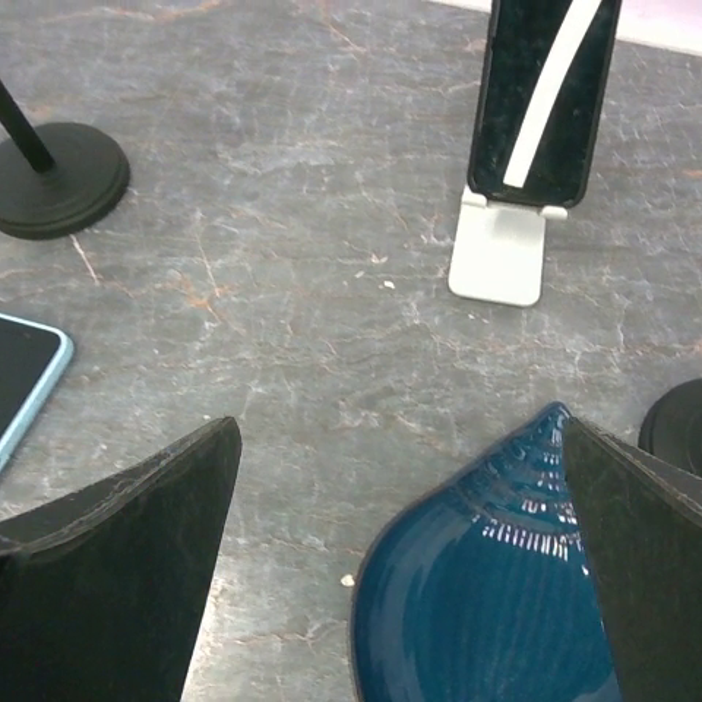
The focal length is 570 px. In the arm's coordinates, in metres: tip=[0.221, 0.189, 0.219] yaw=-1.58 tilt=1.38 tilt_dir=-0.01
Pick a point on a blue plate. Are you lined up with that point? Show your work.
Blue plate: pixel (527, 585)
Spot straight below the gripper: (400, 553)
Error right in the image: about 0.068 m
Error up in the image: about -0.014 m
Image right, in the arm's axes = (cos(yaw), sin(yaw)) = (cos(-1.58), sin(-1.58)) = (-0.009, -1.000)
Image up, in the arm's axes = (-sin(yaw), cos(yaw)) = (1.000, -0.009)
Move = error right * image right + error up * image up = 0.068 * (-0.009, -1.000) + (-0.014) * (1.000, -0.009) = (-0.015, -0.068) m
New position = tip + move = (0.221, 0.189) + (-0.015, -0.068) = (0.206, 0.121) m
Length of the move = sqrt((-0.015)^2 + (-0.068)^2) = 0.070 m
Lined up (within 0.02 m)? 0.070 >= 0.02, so no
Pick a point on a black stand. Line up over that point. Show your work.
Black stand: pixel (669, 426)
Spot straight below the gripper: (400, 553)
Error right in the image: about 0.168 m
Error up in the image: about 0.079 m
Image right, in the arm's axes = (cos(yaw), sin(yaw)) = (cos(-1.58), sin(-1.58)) = (-0.009, -1.000)
Image up, in the arm's axes = (-sin(yaw), cos(yaw)) = (1.000, -0.009)
Move = error right * image right + error up * image up = 0.168 * (-0.009, -1.000) + 0.079 * (1.000, -0.009) = (0.077, -0.169) m
New position = tip + move = (0.221, 0.189) + (0.077, -0.169) = (0.298, 0.020) m
Length of the move = sqrt(0.077^2 + (-0.169)^2) = 0.186 m
Lined up to begin with (within 0.02 m)? 0.186 >= 0.02, so no
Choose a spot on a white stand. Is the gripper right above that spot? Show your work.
White stand: pixel (497, 256)
Spot straight below the gripper: (400, 553)
Error right in the image: about 0.072 m
Error up in the image: about 0.214 m
Image right, in the arm's axes = (cos(yaw), sin(yaw)) = (cos(-1.58), sin(-1.58)) = (-0.009, -1.000)
Image up, in the arm's axes = (-sin(yaw), cos(yaw)) = (1.000, -0.009)
Move = error right * image right + error up * image up = 0.072 * (-0.009, -1.000) + 0.214 * (1.000, -0.009) = (0.213, -0.074) m
New position = tip + move = (0.221, 0.189) + (0.213, -0.074) = (0.434, 0.115) m
Length of the move = sqrt(0.213^2 + (-0.074)^2) = 0.225 m
Lined up (within 0.02 m)? 0.225 >= 0.02, so no
